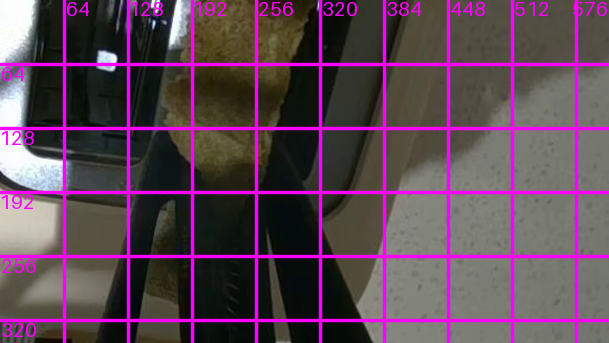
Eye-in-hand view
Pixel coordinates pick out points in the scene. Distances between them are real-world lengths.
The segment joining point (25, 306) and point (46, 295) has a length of 0.7 cm.
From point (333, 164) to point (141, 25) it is 6.1 cm.
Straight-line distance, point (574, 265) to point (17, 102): 36.6 cm.
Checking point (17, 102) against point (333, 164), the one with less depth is point (17, 102).
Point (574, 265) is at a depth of 44.5 cm.
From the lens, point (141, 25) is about 16.1 cm away.
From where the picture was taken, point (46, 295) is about 17.6 cm away.
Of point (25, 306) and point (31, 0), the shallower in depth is point (31, 0).
